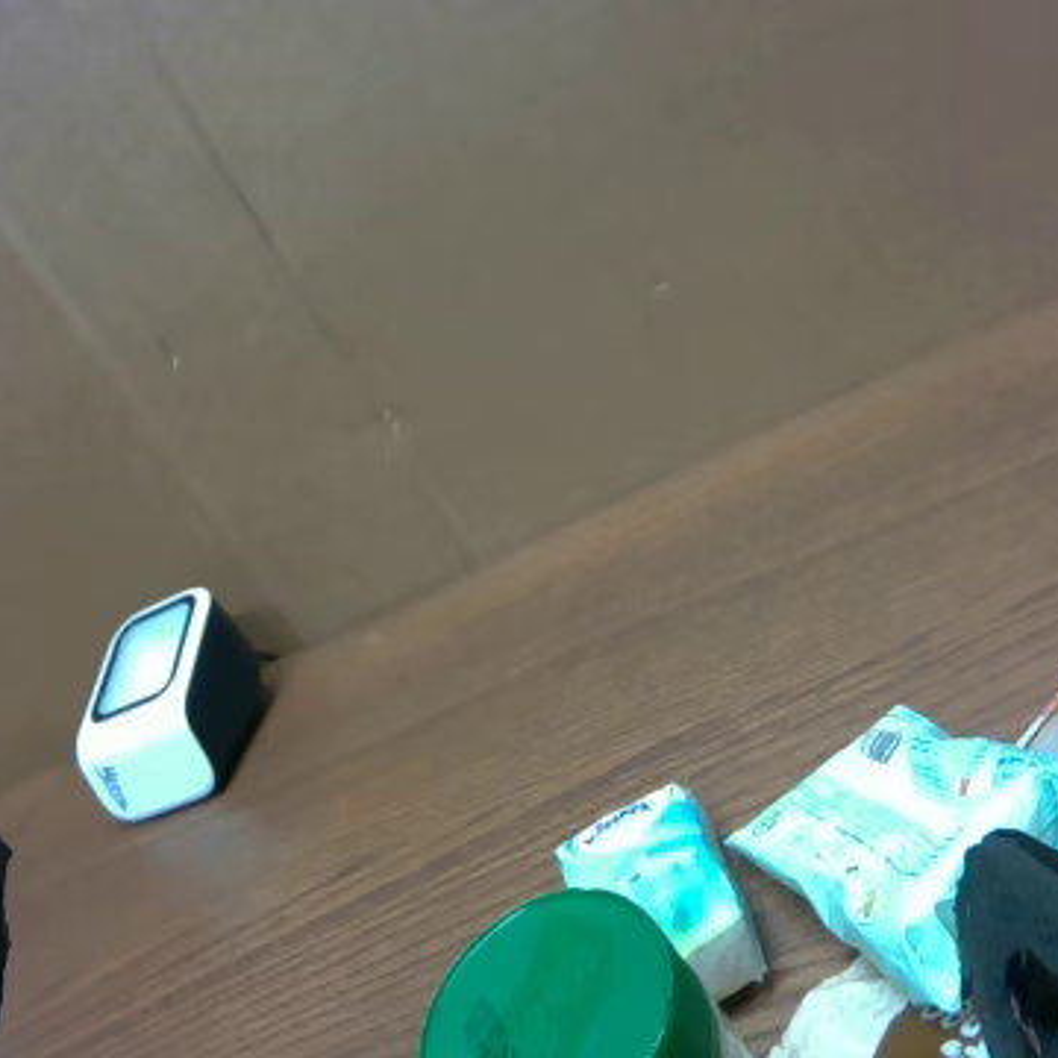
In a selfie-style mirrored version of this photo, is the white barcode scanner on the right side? Yes
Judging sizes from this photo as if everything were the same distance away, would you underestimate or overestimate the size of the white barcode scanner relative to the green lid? Underestimate
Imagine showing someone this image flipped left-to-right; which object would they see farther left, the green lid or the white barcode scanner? The green lid
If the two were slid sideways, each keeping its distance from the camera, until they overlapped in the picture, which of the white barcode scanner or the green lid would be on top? The green lid
